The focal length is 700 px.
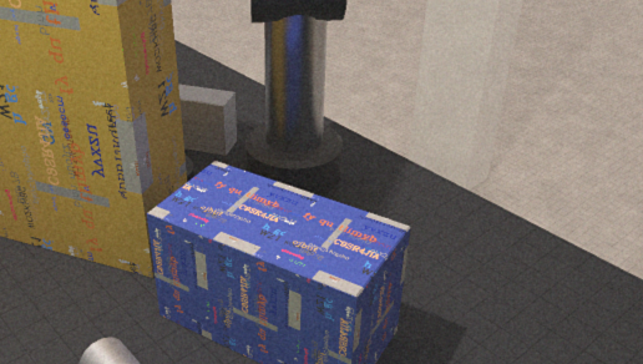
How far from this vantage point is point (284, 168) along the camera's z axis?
50.7 cm

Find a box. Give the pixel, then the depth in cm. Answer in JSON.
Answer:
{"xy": [281, 276], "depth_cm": 34.8}

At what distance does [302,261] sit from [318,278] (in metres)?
0.01

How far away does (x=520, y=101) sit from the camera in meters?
2.16

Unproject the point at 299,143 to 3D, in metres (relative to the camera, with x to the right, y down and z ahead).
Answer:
(-0.016, -0.028, 0.514)

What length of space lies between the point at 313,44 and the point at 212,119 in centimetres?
12.5

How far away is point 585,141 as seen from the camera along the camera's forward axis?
1.97m

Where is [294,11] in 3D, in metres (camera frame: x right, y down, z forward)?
(-0.018, -0.110, 0.455)

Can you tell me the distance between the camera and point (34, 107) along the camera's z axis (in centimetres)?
40.2

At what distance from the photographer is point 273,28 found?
470 millimetres

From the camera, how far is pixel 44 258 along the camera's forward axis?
1.508ft

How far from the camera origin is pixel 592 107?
7.026ft

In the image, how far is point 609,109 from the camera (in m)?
2.14
